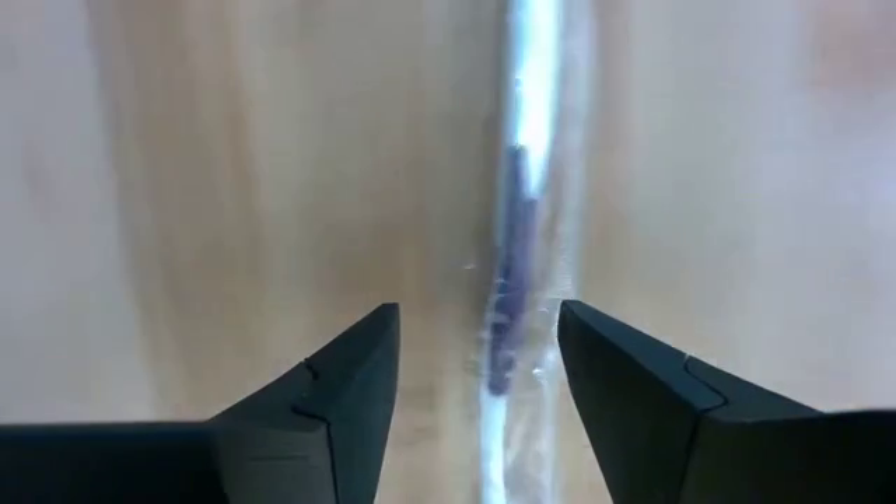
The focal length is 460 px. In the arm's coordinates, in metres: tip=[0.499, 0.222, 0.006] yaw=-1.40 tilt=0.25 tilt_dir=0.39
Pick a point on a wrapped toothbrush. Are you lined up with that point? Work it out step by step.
Wrapped toothbrush: at (511, 266)
Going straight down, the gripper lands at: (489, 322)
Gap right in the picture ≈ 0.005 m
Gap up in the picture ≈ 0.013 m
Picture right, in the arm's axes = (cos(yaw), sin(yaw)) = (cos(-1.40), sin(-1.40)) = (0.170, -0.985)
Picture up, in the arm's axes = (-sin(yaw), cos(yaw)) = (0.985, 0.170)
Move = gap right × picture right + gap up × picture up = 0.005 × (0.170, -0.985) + 0.013 × (0.985, 0.170) = (0.014, -0.003) m
New position = tip + move = (0.499, 0.222) + (0.014, -0.003) = (0.513, 0.219) m
Length of the move = √(0.014² + (-0.003)²) = 0.014 m
Lined up (within 0.02 m)? 0.014 < 0.02, so yes
